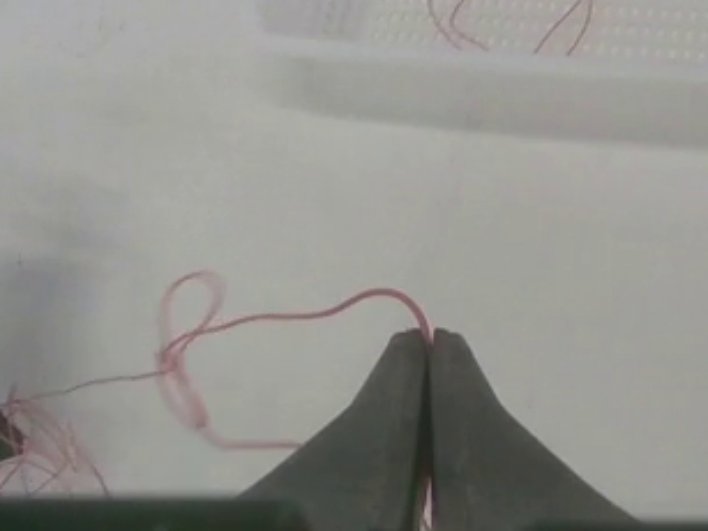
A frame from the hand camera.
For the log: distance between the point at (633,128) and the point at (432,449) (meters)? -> ~0.492 m
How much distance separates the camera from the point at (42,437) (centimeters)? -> 61.8 cm, roughly.
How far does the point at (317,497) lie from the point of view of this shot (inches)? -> I'd estimate 3.2 in.
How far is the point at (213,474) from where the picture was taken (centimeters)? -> The point at (213,474) sits about 57.3 cm away.
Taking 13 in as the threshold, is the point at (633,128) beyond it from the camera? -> Yes.
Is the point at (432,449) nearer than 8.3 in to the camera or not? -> Yes.
